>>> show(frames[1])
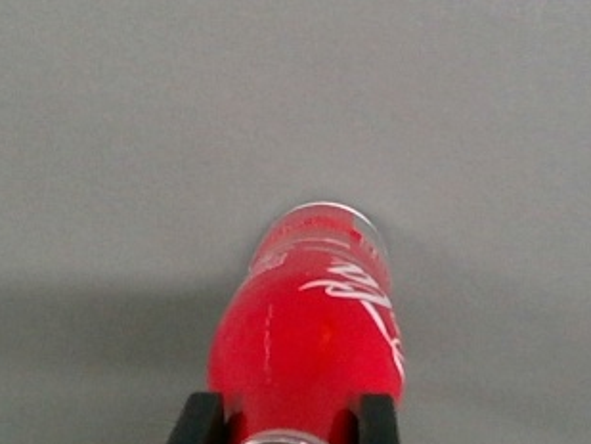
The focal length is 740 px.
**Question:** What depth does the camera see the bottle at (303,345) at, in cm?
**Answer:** 16.3

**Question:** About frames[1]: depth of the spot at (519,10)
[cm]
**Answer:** 27.8

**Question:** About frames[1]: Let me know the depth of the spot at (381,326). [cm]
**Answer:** 17.9

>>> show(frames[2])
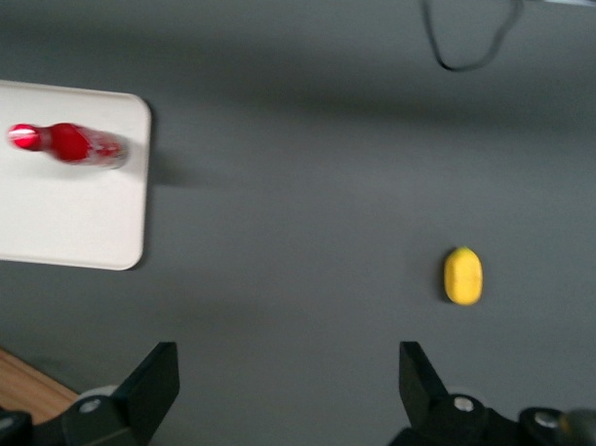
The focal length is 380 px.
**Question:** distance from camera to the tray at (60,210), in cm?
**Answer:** 57.9

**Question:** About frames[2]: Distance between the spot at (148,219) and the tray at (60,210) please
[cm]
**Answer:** 13.4

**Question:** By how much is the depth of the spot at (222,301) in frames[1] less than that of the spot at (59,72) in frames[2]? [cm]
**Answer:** 24.9

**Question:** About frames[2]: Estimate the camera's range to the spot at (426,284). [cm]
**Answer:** 59.5

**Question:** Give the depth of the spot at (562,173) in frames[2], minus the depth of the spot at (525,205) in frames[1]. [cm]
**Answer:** 28.5

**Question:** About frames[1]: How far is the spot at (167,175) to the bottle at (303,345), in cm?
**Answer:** 15.5

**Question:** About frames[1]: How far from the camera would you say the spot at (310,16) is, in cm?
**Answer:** 28.4

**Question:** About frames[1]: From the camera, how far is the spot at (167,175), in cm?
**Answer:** 30.1

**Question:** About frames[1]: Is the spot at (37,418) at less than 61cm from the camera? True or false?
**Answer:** true

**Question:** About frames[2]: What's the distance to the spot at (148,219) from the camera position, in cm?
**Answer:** 58.3

